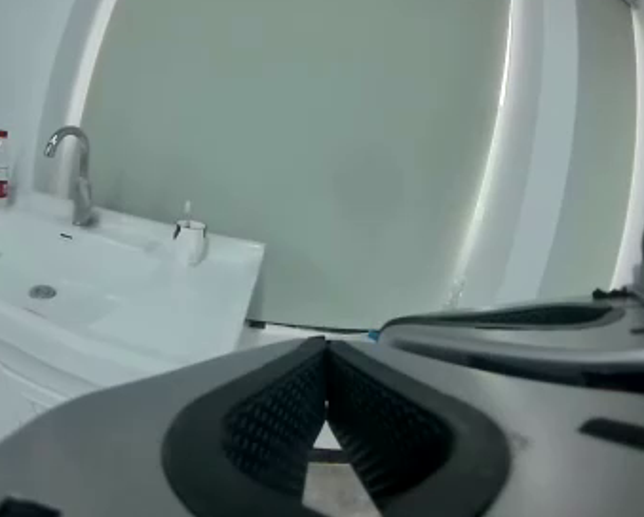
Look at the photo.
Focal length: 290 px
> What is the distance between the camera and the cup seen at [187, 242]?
It's about 62.4cm away.
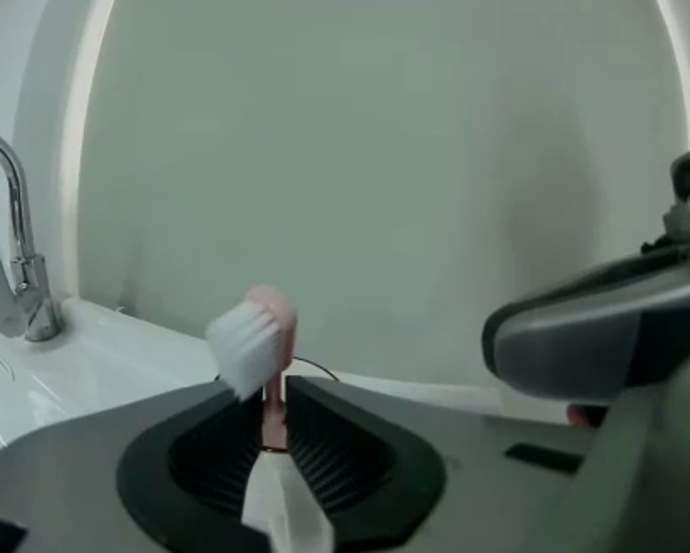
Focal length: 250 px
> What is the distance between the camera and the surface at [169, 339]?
It's about 21.7cm away.
